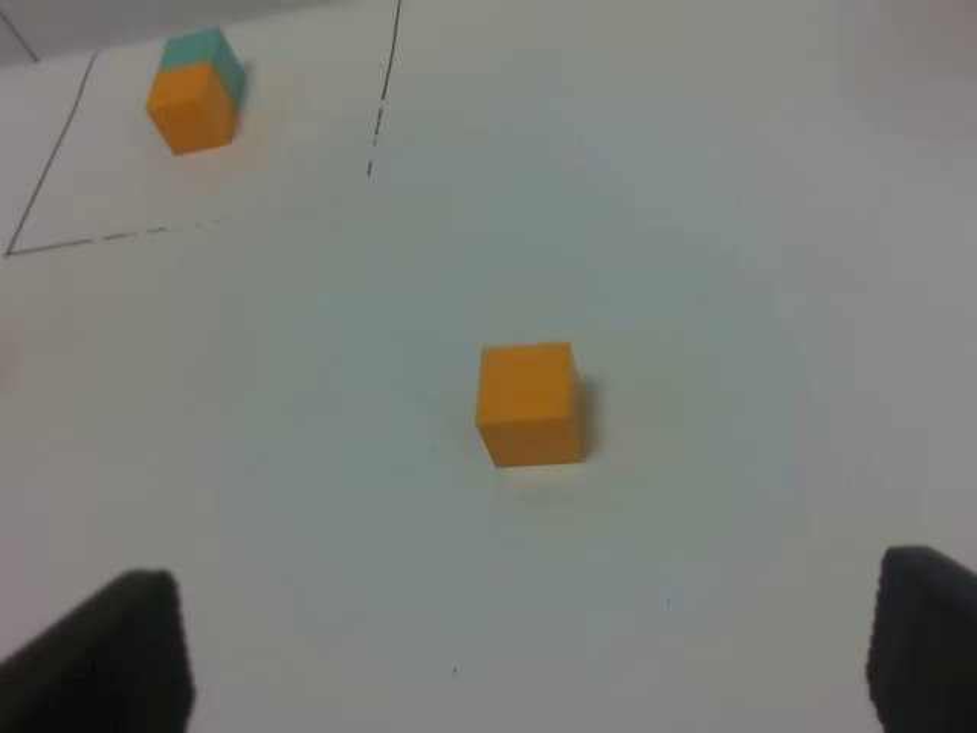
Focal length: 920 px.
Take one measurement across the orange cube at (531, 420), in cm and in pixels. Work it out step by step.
Real size: about 5.4 cm
Edge pixels: (526, 345), (534, 464)
Size in pixels = sqrt((534 - 526)^2 + (464 - 345)^2) = 119 px
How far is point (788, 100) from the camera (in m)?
0.516
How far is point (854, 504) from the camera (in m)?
0.365
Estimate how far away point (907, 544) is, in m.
0.350
